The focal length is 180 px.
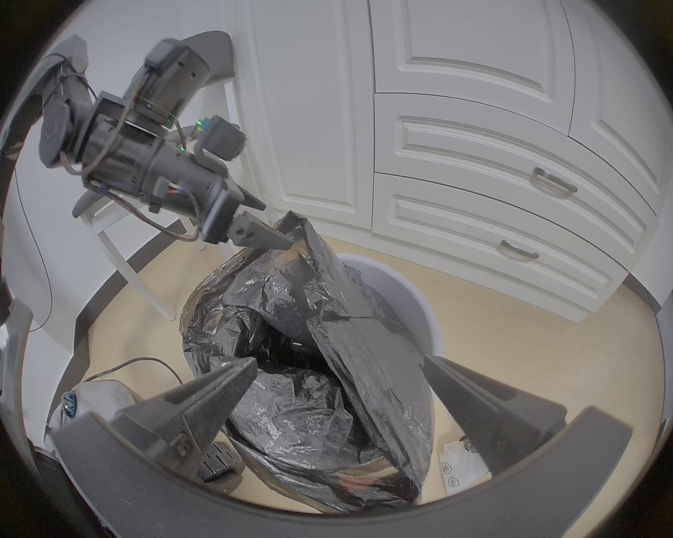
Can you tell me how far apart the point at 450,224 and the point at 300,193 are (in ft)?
1.536

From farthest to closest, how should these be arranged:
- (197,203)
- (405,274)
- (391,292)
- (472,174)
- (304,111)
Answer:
(405,274), (304,111), (472,174), (391,292), (197,203)

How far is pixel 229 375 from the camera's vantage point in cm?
6.6

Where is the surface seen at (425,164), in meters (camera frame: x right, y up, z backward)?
(0.194, 0.228, -0.338)

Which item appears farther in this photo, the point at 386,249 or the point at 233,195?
the point at 386,249

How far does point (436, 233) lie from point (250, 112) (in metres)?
0.678

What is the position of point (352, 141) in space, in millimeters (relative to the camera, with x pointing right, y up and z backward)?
(39, 308, -383)

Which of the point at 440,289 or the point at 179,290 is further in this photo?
the point at 179,290

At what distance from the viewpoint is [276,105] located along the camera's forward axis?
389 millimetres

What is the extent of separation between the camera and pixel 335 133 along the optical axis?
0.386 m

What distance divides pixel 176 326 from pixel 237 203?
0.574 metres

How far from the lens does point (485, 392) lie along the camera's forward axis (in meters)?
0.047

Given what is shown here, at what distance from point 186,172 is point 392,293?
9.71 inches

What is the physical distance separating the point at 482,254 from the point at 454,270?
0.339 ft

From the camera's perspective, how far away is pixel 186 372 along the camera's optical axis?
13.53 inches

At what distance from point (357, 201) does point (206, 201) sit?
1.412ft

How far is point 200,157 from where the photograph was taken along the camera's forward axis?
112 mm

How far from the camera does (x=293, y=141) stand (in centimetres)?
45.6

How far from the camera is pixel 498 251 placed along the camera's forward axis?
0.361m

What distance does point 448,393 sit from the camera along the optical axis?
0.210 ft

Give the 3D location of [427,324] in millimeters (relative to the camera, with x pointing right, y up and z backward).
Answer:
(92, -55, -166)

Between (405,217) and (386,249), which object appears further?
(386,249)

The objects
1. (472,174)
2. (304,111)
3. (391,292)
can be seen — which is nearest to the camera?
(391,292)
